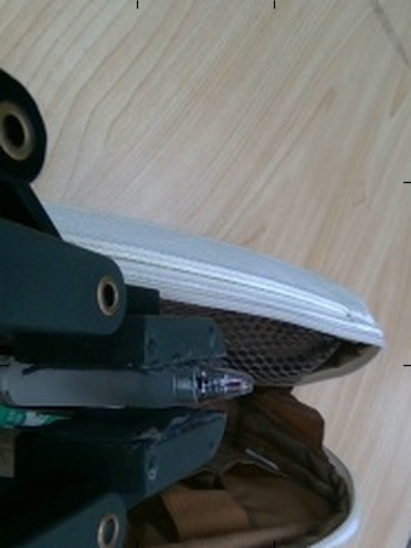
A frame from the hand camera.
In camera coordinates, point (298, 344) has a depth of 18.5 cm.
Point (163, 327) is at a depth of 7.9 cm.
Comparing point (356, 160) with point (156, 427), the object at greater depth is point (356, 160).
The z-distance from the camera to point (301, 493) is 17.5 cm.
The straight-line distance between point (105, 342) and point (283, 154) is 24.7 cm.
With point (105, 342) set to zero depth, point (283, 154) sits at 22.5 cm.
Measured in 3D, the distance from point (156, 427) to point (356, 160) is 30.3 cm.
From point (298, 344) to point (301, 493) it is 5.8 cm.
